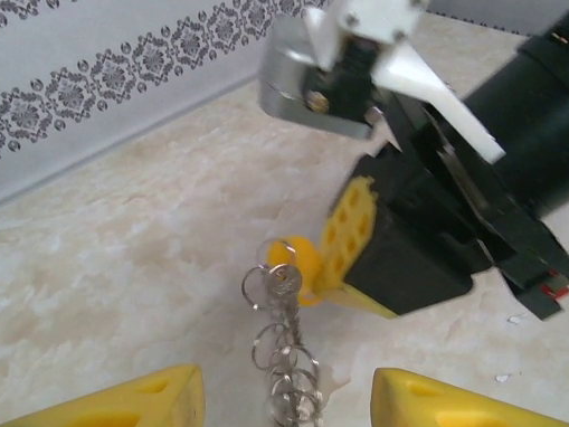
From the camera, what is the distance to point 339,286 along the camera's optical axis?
0.187 m

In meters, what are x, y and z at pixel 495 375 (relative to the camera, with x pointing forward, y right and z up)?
(0.303, 0.148, -0.113)

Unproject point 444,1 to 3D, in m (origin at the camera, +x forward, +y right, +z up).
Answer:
(0.814, 0.294, 0.389)

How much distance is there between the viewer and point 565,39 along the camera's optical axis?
149 millimetres

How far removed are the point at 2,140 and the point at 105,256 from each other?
23.0cm

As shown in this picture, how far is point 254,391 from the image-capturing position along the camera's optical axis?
318 mm

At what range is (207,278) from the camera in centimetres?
40.2

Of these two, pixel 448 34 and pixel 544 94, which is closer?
pixel 544 94

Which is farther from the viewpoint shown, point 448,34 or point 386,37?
point 448,34

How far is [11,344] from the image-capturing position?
14.91 inches

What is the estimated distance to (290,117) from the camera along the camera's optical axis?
139 millimetres

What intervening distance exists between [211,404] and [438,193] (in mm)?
242

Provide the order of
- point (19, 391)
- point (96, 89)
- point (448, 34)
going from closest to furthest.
point (19, 391) < point (96, 89) < point (448, 34)

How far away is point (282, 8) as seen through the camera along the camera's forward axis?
69.7cm

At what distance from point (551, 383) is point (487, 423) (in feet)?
0.917

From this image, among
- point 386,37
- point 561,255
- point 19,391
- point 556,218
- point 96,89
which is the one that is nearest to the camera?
point 386,37

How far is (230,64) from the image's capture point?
2.241 feet

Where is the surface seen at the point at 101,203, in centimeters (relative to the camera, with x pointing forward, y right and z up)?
(50.5, -21.1, 1.1)

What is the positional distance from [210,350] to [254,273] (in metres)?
0.081

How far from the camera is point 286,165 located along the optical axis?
20.02 inches

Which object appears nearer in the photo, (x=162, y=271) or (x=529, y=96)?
(x=529, y=96)

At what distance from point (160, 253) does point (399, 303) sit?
0.990 ft

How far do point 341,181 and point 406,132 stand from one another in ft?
0.985
